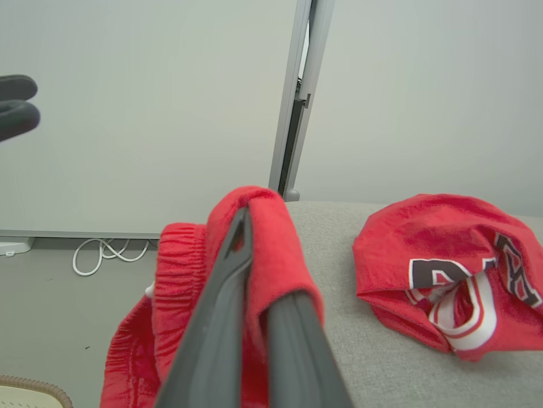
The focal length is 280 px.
**What's farther from the viewpoint: pixel (497, 67) or pixel (496, 267)? Format: JSON**
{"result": "pixel (497, 67)"}

**Give the depth of pixel (63, 296) relative to the camera. (Unit: inches) Format: JSON**
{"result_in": 25.6}

**Pixel (481, 30) closer than 50 in to the lens? Format: JSON**
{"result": true}

**pixel (222, 181) or pixel (256, 52) nearer to camera
Format: JSON**
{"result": "pixel (256, 52)"}

**How far is it from pixel (513, 119) over to pixel (496, 267) in inches? Format: JSON**
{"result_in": 30.8}

**Give the depth of pixel (513, 119) relative to the camera. (Unit: inches) Format: JSON**
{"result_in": 30.8}

**What's the length of the vector from pixel (497, 67) to pixel (481, 30) in inches? Format: JSON**
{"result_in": 4.4}

**Estimate how far pixel (63, 296) lies from pixel (256, 52) in the physical scene. (Unit: inches) Format: JSON**
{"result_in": 29.2}

